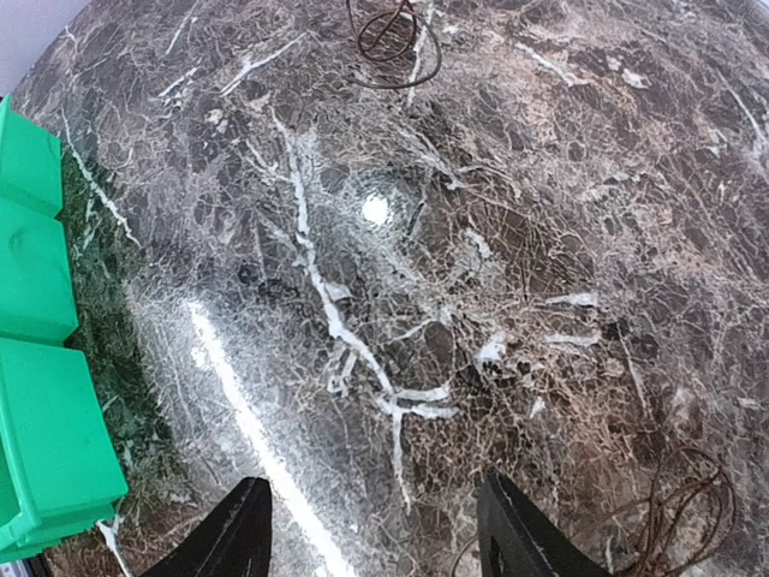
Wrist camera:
### wrist camera vertical offset from the gripper's centerline to the green tray near (30, 150)
Tell me briefly.
Approximately 8 centimeters up.

### How far forward along the tool axis does the bin near (39, 311) sit relative to the gripper's fingertips? Tell me briefly.
I'd say 12 centimeters.

### I want to know how far the green tray near (30, 150) is from the camera. Tell me briefly.
That's 26 centimeters.

